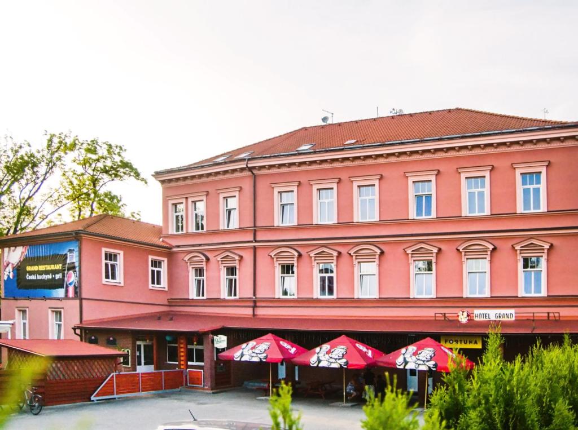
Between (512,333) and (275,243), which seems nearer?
(512,333)

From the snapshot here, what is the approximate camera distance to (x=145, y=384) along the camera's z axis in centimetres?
2841

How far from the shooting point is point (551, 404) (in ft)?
28.6

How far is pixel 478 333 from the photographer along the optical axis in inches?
1016

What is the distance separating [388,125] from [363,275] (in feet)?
26.9

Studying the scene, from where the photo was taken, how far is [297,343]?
104 ft

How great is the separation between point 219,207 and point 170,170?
375 cm

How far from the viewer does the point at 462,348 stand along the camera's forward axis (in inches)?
1066

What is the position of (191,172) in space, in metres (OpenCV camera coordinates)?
(-5.21, -2.25, 36.19)

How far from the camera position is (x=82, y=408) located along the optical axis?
24.3 meters

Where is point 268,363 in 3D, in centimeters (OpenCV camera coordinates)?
(-97, 724, 3300)

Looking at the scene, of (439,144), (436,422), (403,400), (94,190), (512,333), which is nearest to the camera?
(403,400)

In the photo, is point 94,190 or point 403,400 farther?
point 94,190

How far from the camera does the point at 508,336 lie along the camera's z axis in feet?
84.3

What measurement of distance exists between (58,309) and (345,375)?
14.2 metres

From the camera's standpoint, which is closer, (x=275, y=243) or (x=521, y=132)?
(x=521, y=132)

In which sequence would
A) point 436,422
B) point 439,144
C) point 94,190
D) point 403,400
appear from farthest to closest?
point 94,190
point 439,144
point 436,422
point 403,400

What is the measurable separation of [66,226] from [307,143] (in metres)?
13.2

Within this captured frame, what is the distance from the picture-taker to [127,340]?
1292 inches

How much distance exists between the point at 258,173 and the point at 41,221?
20457mm

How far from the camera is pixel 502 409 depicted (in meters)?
8.27

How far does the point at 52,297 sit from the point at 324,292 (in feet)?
43.6

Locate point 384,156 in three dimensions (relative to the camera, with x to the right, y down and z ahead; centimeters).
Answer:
(439, -269, 3119)
